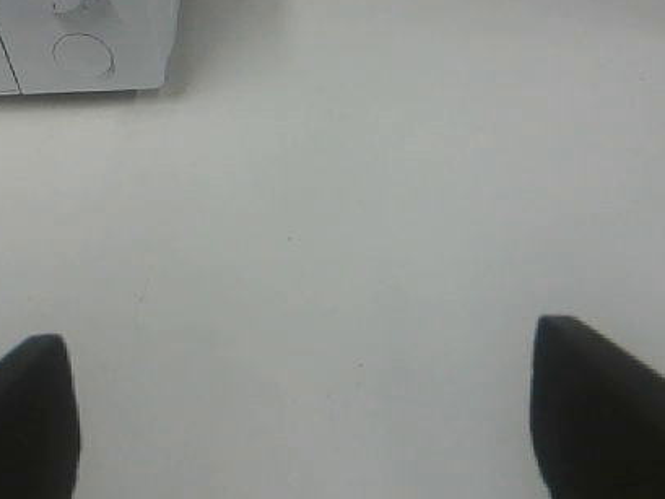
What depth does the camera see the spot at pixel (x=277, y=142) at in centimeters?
49.1
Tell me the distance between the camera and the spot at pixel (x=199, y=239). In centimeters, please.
44.6
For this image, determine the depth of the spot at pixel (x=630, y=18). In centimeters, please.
56.7
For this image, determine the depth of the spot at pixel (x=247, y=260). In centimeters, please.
43.8
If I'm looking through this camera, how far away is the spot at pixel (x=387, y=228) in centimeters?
45.3
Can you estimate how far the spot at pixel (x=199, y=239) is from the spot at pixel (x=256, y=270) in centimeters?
3.9
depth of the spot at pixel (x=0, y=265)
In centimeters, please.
43.8
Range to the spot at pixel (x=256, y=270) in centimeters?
43.4
